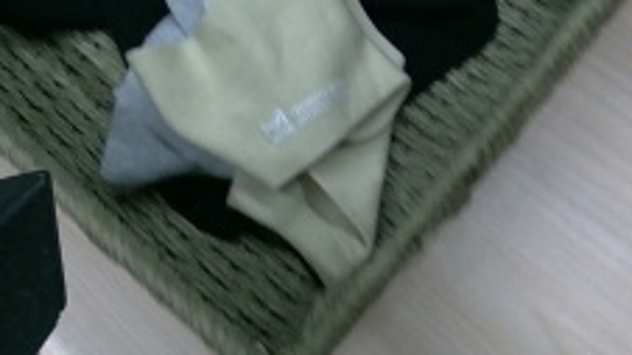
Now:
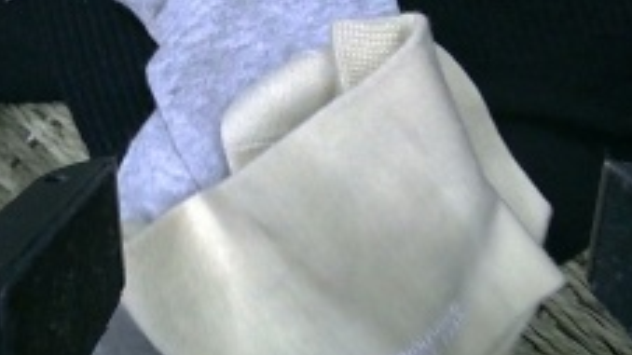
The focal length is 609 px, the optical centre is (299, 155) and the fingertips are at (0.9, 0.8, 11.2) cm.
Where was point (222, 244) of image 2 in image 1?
[203, 58]
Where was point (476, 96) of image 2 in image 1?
out of view
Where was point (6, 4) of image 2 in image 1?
out of view
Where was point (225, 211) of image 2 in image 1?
[204, 34]
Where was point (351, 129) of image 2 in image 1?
out of view
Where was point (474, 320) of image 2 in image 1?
[355, 93]
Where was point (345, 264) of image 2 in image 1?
[275, 54]
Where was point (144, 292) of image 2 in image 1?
[156, 78]
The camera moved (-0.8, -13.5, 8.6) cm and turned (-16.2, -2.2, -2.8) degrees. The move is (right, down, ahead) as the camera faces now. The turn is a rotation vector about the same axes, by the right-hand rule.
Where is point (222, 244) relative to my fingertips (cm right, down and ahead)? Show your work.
Match in image 1: (203, 58)
Lens distortion: small
Without the rotation = (203, 58) rotated by (16.2, 2.2, 2.8) degrees = (229, -136)
Shift in y = -136 - 244 = -380 px
Pixels from centre = -136 - 155 = -291 px
Depth = (focal length · move down - pixels from centre · move ahead) / shift = (609 · (-13.5) - (-291) · 8.6) / (-380) = (-8221.5 - (-2502.6)) / (-380) = -5718.9 / (-380) = 15.0 cm
Right of the camera = (x - centre x) · depth / focal length = (222 - 299) · 15.0 / 609 = -1.9 cm
Down from the camera = (y - centre y) · depth / focal length = (244 - 155) · 15.0 / 609 = 2.2 cm
Offset = (right, down, depth) - fingertips = (-1.9, 2.2, 15.0) - (0.9, 0.8, 11.2) = (-2.8, 1.4, 3.8) cm
Would the fingertips close on that exact spot? no
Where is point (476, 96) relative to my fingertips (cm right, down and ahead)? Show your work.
Match in image 1: out of view, so can't triangulate
Depth ≈ 16.5 cm
Right of the camera = (x - centre x) · depth / focal length = (476 - 299) · 16.5 / 609 = 4.8 cm
Down from the camera = (y - centre y) · depth / focal length = (96 - 155) · 16.5 / 609 = -1.6 cm
Offset = (right, down, depth) - fingertips = (4.8, -1.6, 16.5) - (0.9, 0.8, 11.2) = (3.9, -2.4, 5.3) cm
Would the fingertips close on that exact spot? no
